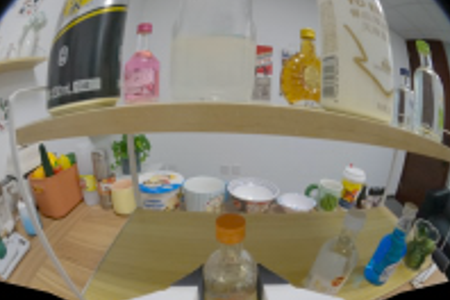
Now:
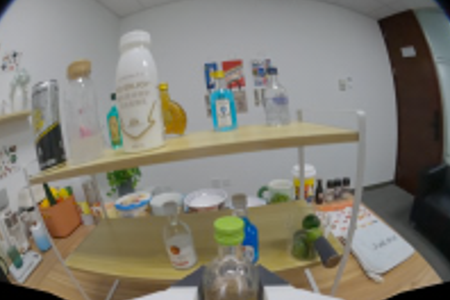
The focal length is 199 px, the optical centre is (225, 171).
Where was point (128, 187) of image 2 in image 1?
[134, 161]
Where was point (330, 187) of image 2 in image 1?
[371, 195]
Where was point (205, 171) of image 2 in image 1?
[216, 155]
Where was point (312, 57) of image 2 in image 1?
hidden
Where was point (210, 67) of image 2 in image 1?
hidden
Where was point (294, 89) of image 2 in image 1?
hidden
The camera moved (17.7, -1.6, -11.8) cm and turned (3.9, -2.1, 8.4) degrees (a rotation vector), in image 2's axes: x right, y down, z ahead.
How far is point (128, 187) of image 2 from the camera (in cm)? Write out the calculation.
Same point in image 1: (134, 161)
Lens distortion: too large to triangulate
Depth by eye: about 142.2 cm
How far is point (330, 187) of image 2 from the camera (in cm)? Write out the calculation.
Same point in image 1: (371, 195)
Lens distortion: too large to triangulate
Depth by eye: about 67.7 cm
